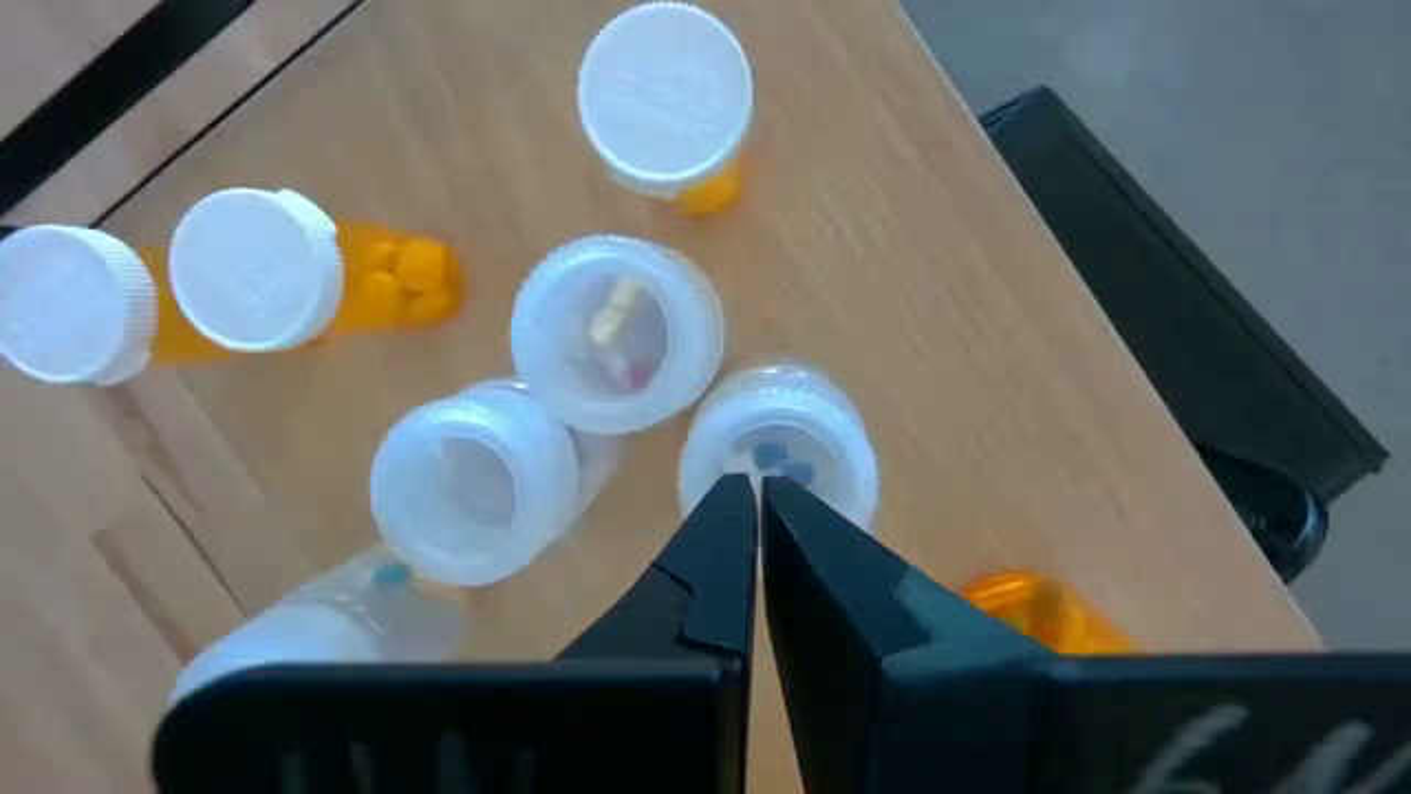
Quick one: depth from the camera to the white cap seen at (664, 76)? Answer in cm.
11.1

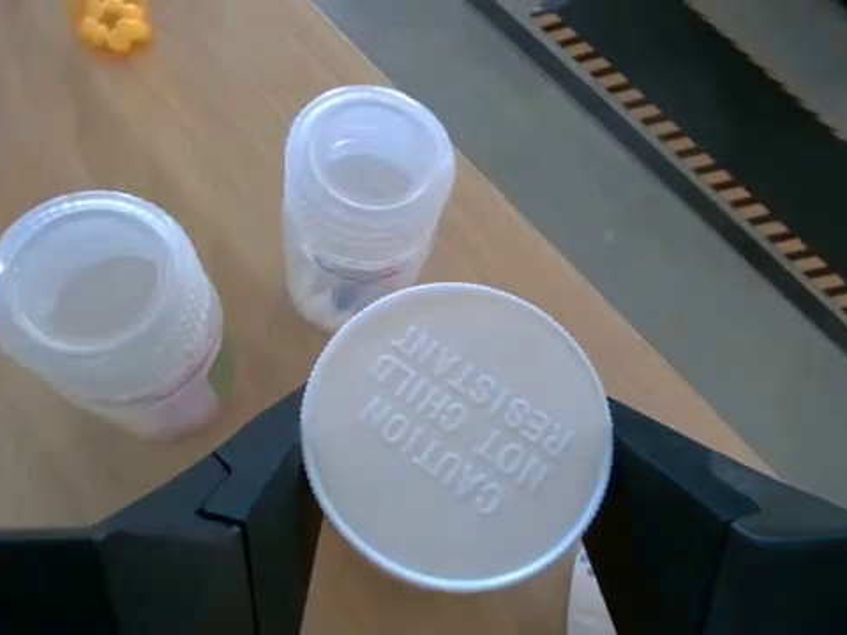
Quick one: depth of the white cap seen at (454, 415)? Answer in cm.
8.5

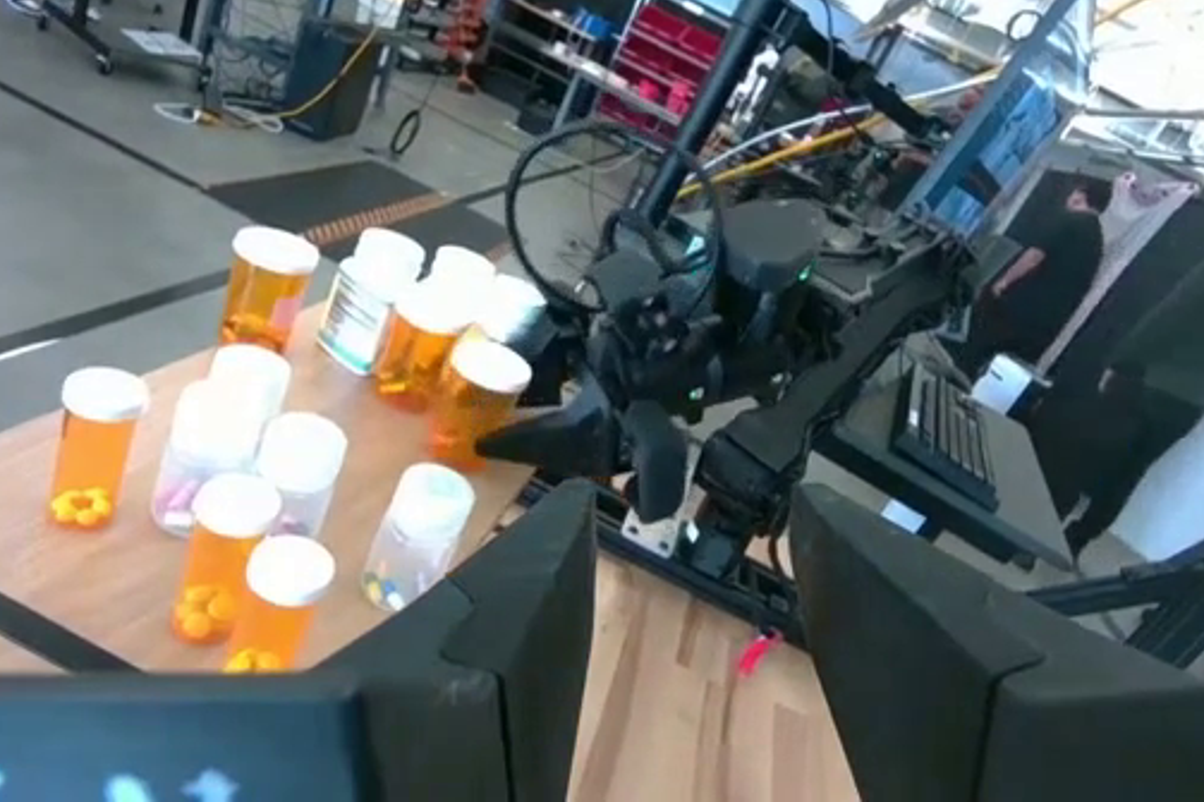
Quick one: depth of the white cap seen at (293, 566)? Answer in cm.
25.5

